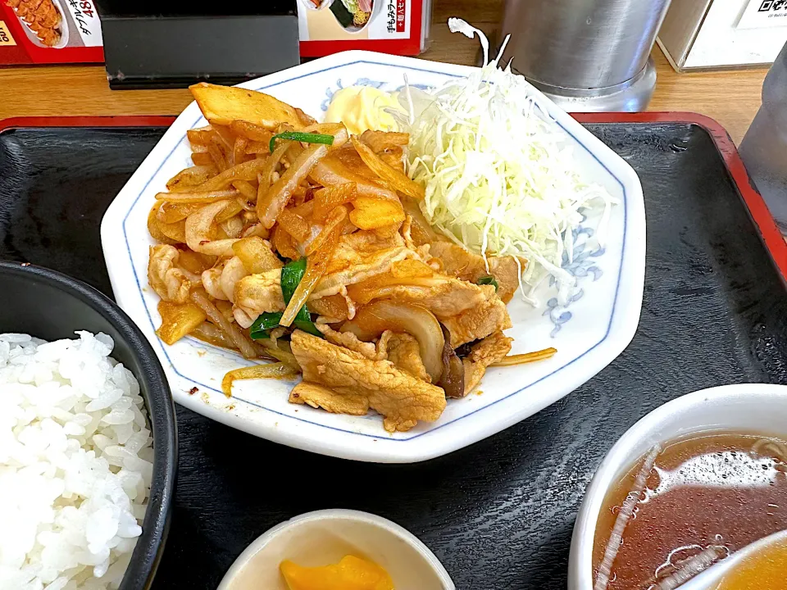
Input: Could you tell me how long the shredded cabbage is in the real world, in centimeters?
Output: 14.2
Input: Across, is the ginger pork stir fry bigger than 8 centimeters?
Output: yes
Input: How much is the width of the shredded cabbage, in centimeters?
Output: 7.9
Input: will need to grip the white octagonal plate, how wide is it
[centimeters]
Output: 22.8
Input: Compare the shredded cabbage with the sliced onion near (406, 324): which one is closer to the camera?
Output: sliced onion
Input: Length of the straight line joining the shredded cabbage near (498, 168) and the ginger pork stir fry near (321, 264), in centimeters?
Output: 11.4
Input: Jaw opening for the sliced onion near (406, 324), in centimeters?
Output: 1.2
